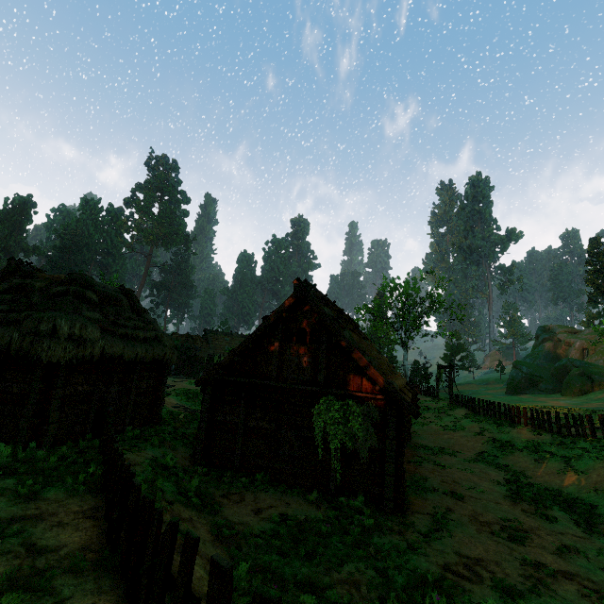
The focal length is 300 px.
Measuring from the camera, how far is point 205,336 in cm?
5547

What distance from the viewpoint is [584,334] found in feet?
165

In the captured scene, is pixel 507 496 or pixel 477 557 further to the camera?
pixel 507 496

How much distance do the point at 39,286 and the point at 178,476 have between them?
9203 mm

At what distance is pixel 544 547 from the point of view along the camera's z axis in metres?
8.65

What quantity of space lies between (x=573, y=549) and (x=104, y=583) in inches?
466

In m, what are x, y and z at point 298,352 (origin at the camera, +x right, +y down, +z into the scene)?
(-0.14, 2.12, 12.70)

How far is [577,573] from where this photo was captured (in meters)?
7.61

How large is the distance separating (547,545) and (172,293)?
82.8 meters

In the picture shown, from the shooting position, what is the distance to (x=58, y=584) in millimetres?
4137

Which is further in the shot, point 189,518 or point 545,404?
point 545,404

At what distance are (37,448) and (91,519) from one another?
496 cm

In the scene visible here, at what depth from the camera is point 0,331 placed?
9.91 m

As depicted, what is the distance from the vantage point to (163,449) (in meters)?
11.9

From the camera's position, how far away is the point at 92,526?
5648mm

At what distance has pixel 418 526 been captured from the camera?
30.3 feet

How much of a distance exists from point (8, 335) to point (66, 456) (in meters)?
4.51

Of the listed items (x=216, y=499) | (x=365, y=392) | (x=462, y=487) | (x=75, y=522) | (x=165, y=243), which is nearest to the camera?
(x=75, y=522)

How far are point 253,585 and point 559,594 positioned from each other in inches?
270

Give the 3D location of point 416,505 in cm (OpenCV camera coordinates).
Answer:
(405, 718, 1066)

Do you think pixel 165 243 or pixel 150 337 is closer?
pixel 150 337

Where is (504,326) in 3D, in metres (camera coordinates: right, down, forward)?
(53.00, 6.30, 79.06)

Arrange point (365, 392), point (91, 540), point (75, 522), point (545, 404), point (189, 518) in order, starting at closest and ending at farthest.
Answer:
point (91, 540) → point (75, 522) → point (189, 518) → point (365, 392) → point (545, 404)
